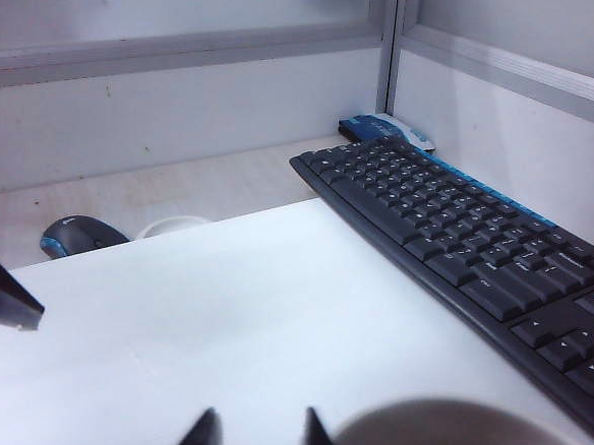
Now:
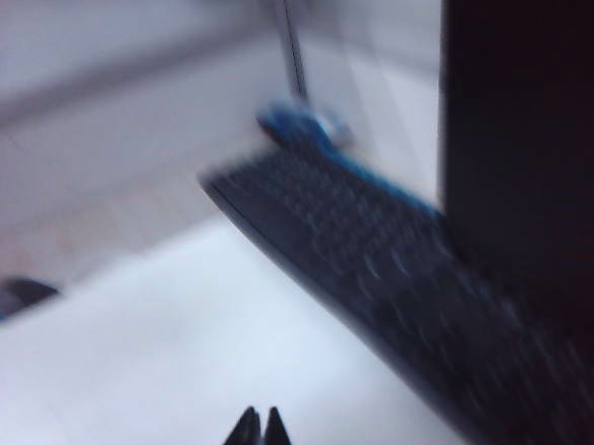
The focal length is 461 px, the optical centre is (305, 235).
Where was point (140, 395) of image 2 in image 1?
[225, 349]
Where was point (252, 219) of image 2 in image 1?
[350, 201]
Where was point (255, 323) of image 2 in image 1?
[351, 302]
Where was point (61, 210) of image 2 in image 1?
[132, 166]
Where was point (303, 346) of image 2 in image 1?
[406, 335]
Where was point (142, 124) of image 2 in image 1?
[232, 98]
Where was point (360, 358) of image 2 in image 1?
[473, 358]
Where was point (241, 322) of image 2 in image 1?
[335, 298]
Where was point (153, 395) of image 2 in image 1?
[239, 351]
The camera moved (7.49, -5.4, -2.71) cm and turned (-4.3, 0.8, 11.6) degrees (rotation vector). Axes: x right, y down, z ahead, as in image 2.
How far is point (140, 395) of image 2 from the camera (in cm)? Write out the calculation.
Match in image 1: (225, 349)
Lens distortion: small
With the camera's turn undone = (225, 349) rotated by (4.3, -0.8, -11.6) degrees = (241, 327)
Parallax in x = 241 − 140 = 101 px
Pixels from centre = 241 − 305 = -64 px
Depth = (focal length × move right − pixels from centre × move ahead) ÷ parallax = (461 × 7.49 − (-64) × (-2.71)) ÷ 101 = (3452.89 − 173.44) ÷ 101 = 3279.45 ÷ 101 = 32.5 cm
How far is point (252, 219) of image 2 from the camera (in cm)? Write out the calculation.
Match in image 1: (350, 201)
Lens distortion: small
With the camera's turn undone = (350, 201) rotated by (4.3, -0.8, -11.6) degrees = (333, 158)
Parallax in x = 333 − 252 = 81 px
Pixels from centre = 333 − 305 = 28 px
Depth = (focal length × move right − pixels from centre × move ahead) ÷ parallax = (461 × 7.49 − 28 × (-2.71)) ÷ 81 = (3452.89 − (-75.88)) ÷ 81 = 3528.77 ÷ 81 = 43.6 cm
